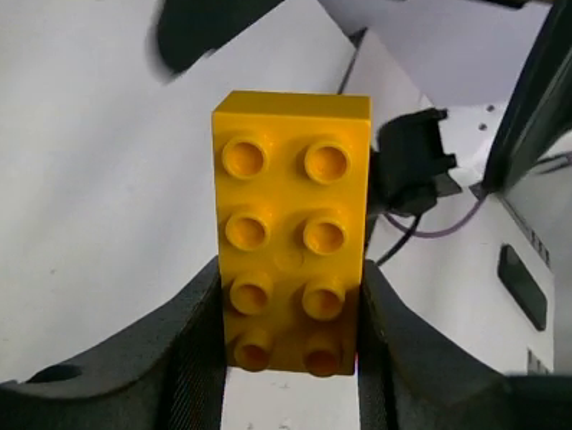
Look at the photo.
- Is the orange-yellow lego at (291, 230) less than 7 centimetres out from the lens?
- No
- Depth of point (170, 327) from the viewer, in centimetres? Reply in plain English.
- Along the camera's viewing axis, point (170, 327) is 9.9 centimetres out.
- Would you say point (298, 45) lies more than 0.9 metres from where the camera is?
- No
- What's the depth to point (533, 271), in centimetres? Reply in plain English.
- Point (533, 271) lies at roughly 98.2 centimetres from the camera.
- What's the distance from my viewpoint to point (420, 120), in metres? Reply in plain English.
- Point (420, 120) sits 0.498 metres from the camera.
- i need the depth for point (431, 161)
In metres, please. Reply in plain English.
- From the viewpoint of this photo, point (431, 161) is 0.488 metres away.
